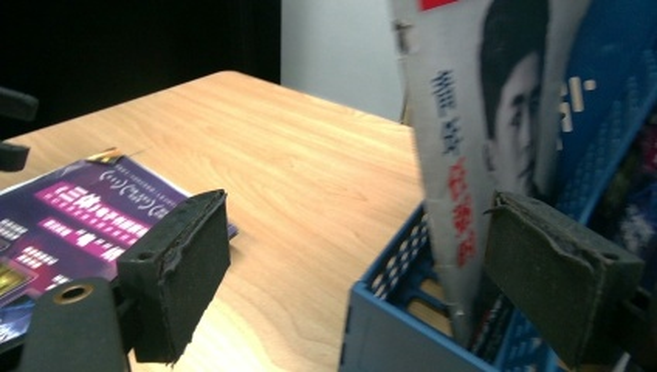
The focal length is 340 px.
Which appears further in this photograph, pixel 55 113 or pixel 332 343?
pixel 55 113

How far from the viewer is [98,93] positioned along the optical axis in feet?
4.256

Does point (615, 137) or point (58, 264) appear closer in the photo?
point (615, 137)

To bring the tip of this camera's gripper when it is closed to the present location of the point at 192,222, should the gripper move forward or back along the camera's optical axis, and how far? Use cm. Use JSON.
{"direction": "back", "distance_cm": 3.6}

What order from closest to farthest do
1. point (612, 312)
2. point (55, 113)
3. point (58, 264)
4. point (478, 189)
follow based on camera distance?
point (612, 312), point (478, 189), point (58, 264), point (55, 113)

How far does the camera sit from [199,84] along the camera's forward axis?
1.929 feet

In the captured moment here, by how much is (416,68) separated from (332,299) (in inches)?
7.41

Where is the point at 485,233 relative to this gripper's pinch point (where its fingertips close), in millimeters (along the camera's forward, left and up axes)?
(73, -78, -20)

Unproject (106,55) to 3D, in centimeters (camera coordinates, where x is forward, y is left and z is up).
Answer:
(126.8, 84.0, 49.7)

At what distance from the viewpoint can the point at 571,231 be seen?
0.239 feet

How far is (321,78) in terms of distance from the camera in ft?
5.820

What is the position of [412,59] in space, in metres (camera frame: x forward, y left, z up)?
(0.124, -0.031, 0.046)

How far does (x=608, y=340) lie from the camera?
2.63 inches

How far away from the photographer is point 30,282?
228 mm

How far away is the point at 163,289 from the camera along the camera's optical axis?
2.45 inches

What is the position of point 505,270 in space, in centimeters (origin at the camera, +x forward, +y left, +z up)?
(9.0, -4.8, -2.3)

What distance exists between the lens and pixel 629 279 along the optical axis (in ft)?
0.206

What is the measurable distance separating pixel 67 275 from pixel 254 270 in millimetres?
130

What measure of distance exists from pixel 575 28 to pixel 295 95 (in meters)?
0.400

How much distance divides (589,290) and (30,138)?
1.848ft

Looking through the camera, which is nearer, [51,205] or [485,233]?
[485,233]

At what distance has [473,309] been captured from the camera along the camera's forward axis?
184mm

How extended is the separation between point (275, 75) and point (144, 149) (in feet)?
4.477

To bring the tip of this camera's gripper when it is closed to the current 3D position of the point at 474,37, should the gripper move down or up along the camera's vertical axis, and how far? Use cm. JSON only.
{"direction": "up", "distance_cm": 7.4}

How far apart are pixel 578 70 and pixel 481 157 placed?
18.1 centimetres

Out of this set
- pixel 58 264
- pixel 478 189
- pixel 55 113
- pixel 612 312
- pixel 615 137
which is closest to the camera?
pixel 612 312

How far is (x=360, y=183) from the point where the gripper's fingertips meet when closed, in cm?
26.5
